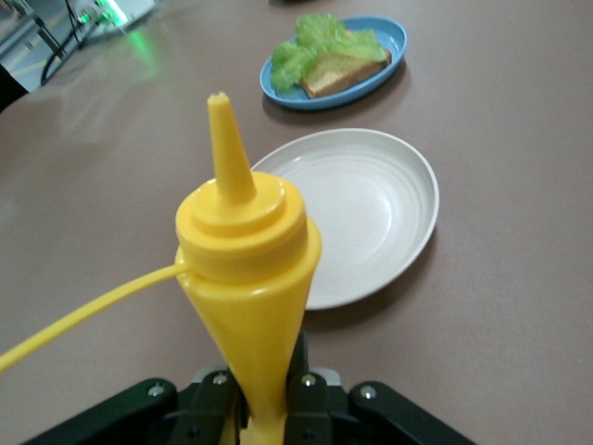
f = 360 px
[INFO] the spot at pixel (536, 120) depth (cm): 33
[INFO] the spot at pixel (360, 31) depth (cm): 46
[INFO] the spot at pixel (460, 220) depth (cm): 29
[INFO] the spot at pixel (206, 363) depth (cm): 29
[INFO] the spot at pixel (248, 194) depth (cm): 9
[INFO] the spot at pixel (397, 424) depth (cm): 10
